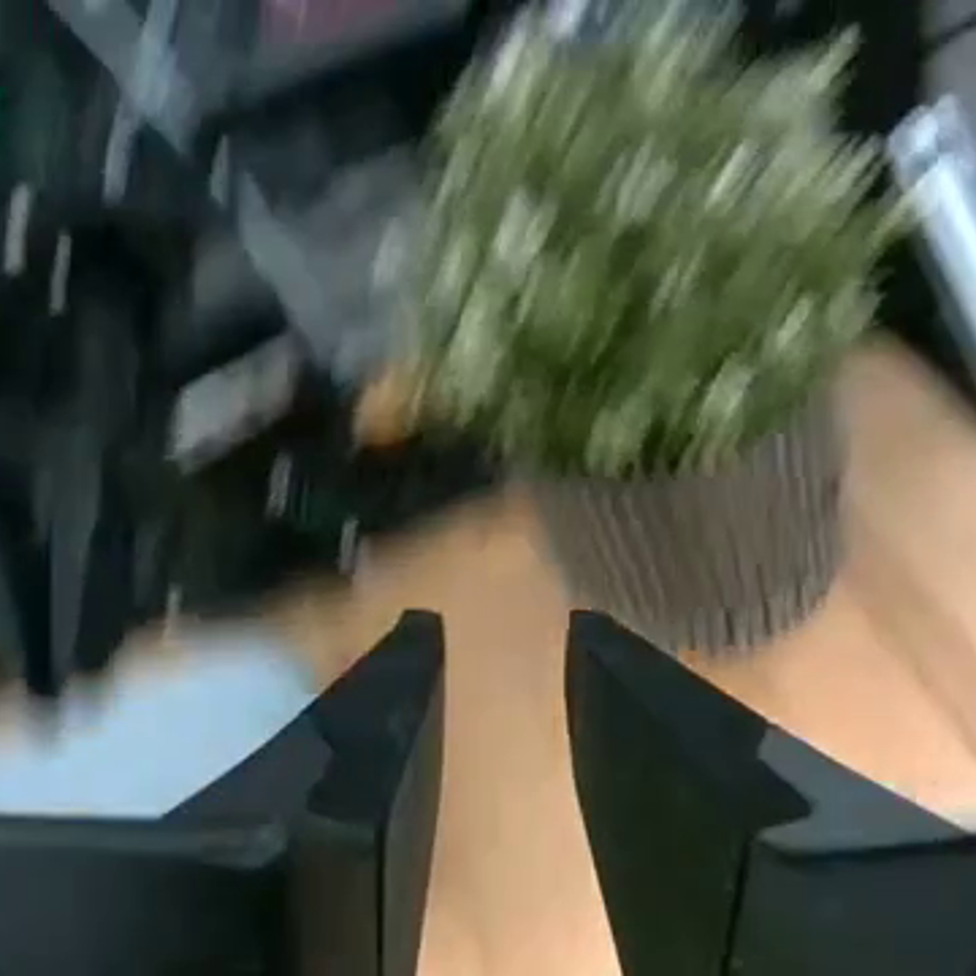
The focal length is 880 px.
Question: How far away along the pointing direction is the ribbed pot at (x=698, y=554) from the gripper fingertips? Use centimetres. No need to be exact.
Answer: Approximately 19 centimetres.

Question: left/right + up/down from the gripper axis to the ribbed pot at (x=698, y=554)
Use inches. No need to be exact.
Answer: The sideways and vertical offset from the gripper's axis to the ribbed pot at (x=698, y=554) is 3 inches to the right and 3 inches down.

